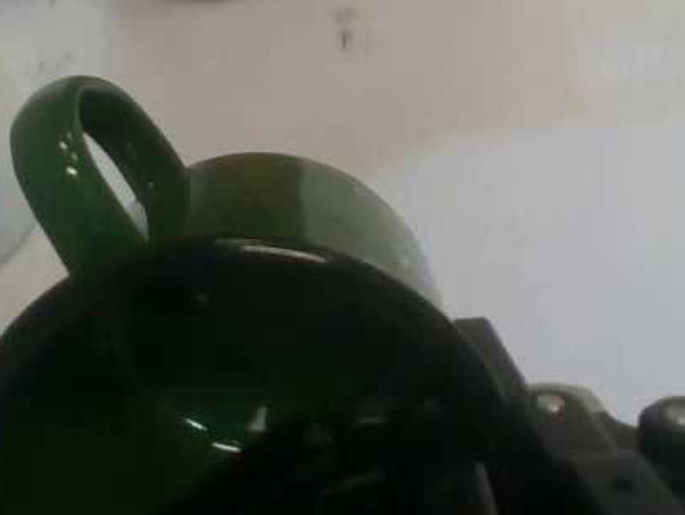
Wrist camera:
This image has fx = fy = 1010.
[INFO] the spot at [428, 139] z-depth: 34.5 cm
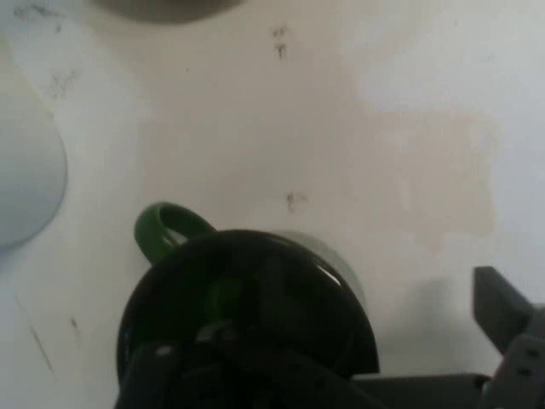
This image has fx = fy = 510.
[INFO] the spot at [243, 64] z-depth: 25.4 cm
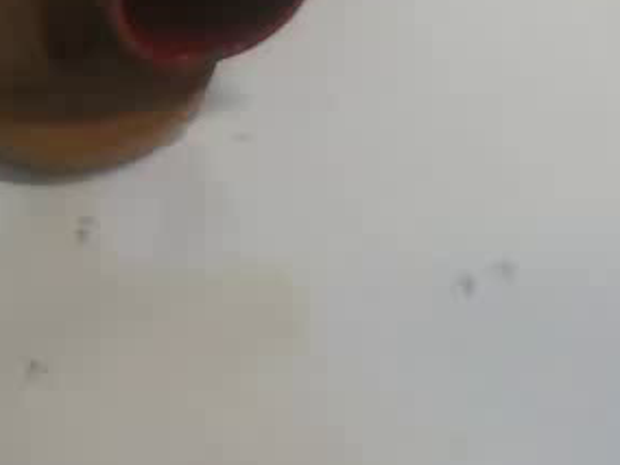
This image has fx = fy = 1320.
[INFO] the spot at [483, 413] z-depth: 58.7 cm
